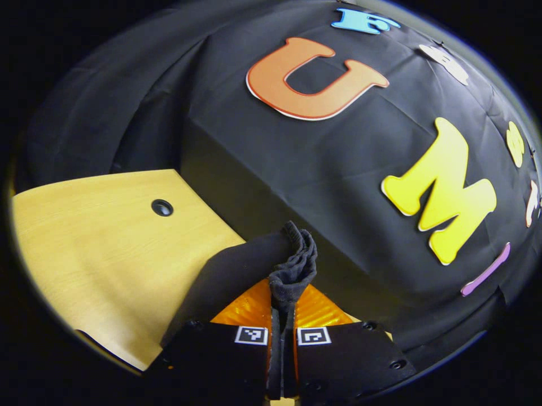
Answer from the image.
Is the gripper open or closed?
Closed on dark fabric
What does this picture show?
A gripper with orange fingers holds a piece of dark fabric near a wooden surface and a black-covered surface with colorful letters on it.
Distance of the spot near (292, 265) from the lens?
127 mm.
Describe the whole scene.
A wide-angle view looks past a gripper with orange fingers and two black-and-white square markers, which is pinching some dark cloth. To the left is a light wooden surface with a round black fitting, and black fabric covers much of the rest. Colorful cut-out letters, including an orange U and a yellow M, are spread over the black fabric.
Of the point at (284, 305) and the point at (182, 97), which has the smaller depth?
The point at (284, 305).
